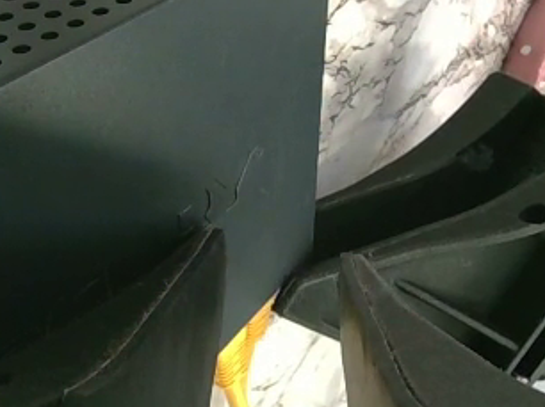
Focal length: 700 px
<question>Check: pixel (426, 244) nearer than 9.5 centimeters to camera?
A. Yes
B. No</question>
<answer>B</answer>
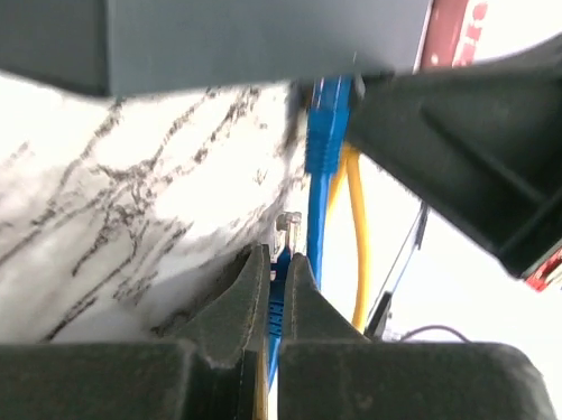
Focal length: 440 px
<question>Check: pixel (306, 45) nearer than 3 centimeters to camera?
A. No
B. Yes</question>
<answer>A</answer>
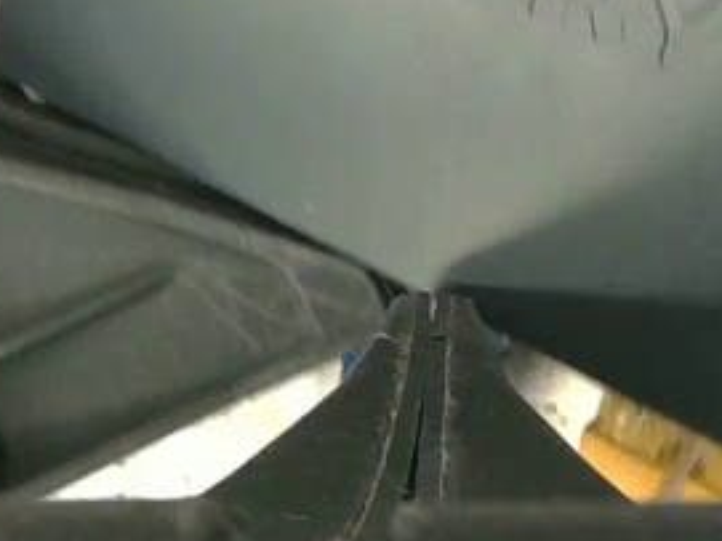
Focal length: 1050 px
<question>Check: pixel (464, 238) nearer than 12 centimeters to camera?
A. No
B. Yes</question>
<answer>A</answer>
